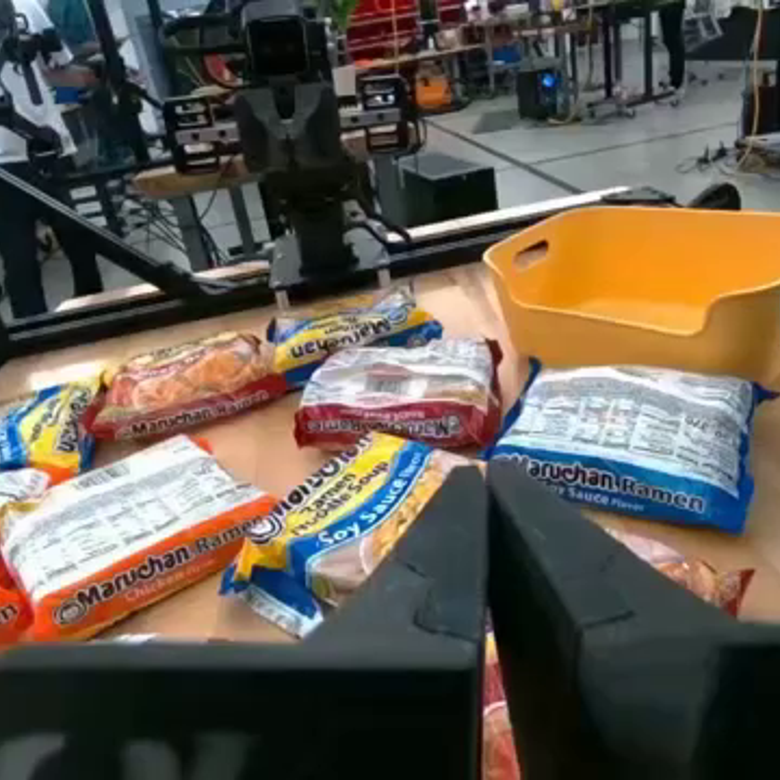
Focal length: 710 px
Q1. In the real world, how wide is the blue-trimmed packet at pixel (635, 443)? (in metres)
A1. 0.123 metres

Q2. Give me the depth of the orange-edged packet at pixel (126, 531). (in metres)
A2. 0.346 metres

Q3. Say how far the yellow-and-blue packet at pixel (343, 510) is from the blue-trimmed packet at pixel (635, 443). (in metres)
A3. 0.147 metres

